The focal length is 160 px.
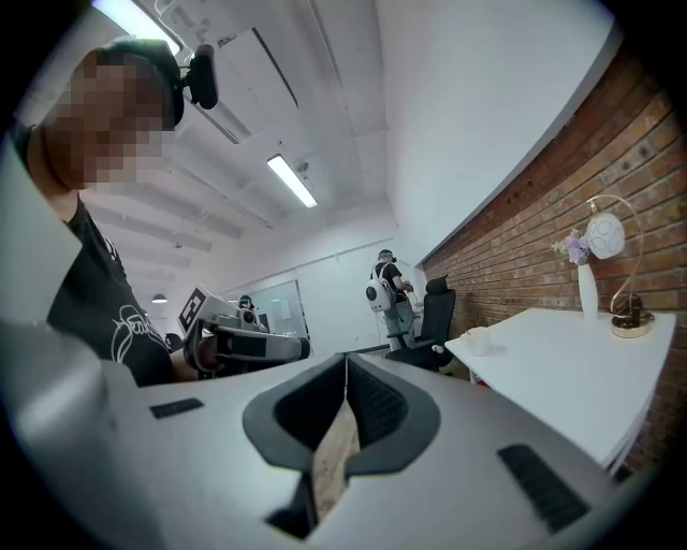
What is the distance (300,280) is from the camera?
365.3 centimetres

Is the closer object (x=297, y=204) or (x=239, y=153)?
(x=239, y=153)

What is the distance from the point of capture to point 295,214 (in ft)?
12.624

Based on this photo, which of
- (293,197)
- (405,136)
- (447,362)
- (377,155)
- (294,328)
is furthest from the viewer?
(294,328)

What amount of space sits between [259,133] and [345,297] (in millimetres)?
3036

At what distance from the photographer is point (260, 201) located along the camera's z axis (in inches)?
118.87

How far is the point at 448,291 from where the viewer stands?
1.372m

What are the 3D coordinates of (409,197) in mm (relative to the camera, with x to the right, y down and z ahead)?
(898, -1054, 2043)

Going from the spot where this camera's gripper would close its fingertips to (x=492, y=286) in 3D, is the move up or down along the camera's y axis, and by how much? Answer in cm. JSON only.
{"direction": "down", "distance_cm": 5.1}

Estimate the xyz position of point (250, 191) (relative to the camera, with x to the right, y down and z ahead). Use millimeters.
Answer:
(-1792, -1551, 2650)

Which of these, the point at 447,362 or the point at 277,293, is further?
the point at 277,293

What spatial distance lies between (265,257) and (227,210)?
1465 millimetres

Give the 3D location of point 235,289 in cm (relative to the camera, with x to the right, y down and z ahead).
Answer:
(-305.5, 46.0, 403.5)

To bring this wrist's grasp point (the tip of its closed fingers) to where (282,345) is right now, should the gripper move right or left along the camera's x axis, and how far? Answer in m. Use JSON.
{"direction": "left", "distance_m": 0.058}

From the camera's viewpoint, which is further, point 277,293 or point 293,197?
point 277,293

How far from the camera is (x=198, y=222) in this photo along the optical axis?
2.752 meters

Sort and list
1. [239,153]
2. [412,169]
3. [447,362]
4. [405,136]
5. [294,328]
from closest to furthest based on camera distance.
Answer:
[447,362], [405,136], [412,169], [239,153], [294,328]

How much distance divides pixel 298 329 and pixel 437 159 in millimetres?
3844

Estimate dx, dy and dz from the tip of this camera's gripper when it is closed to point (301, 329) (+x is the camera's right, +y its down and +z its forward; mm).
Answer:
(-1007, 1253, 3483)

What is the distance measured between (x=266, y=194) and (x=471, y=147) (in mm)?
3340

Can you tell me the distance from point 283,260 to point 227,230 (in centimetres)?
179.6

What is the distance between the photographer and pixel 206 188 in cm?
212.6

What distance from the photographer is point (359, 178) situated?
9.376 feet

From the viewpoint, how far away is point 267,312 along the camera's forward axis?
381.4 cm

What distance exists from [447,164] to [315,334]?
358.4 cm

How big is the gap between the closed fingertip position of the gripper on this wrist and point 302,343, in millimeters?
73

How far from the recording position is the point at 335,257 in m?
3.538
